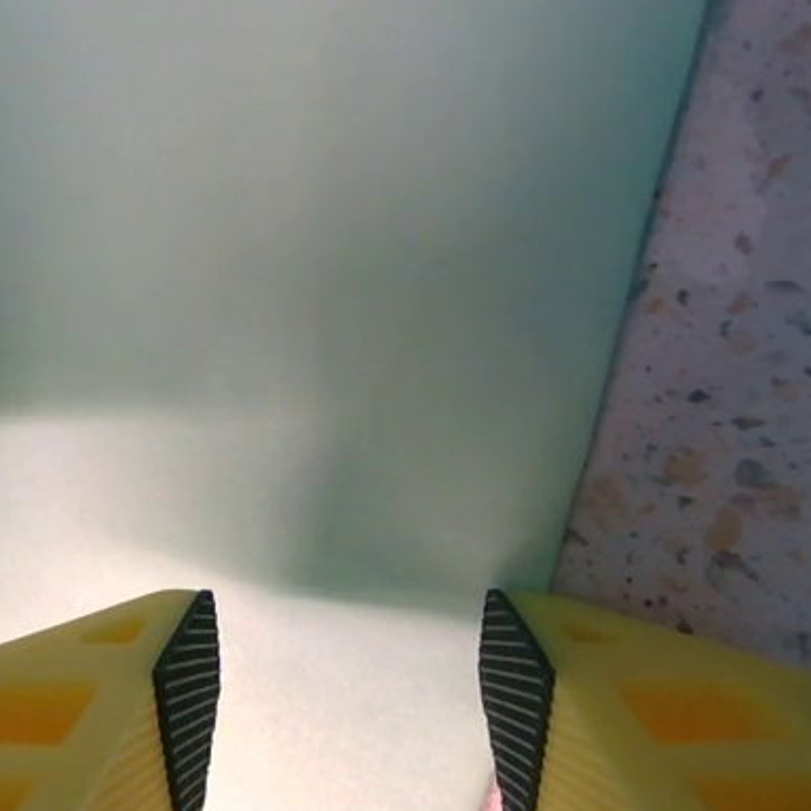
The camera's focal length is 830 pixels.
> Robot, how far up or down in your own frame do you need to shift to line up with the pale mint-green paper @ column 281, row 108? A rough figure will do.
2 in up
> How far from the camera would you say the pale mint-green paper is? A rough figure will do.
3 in
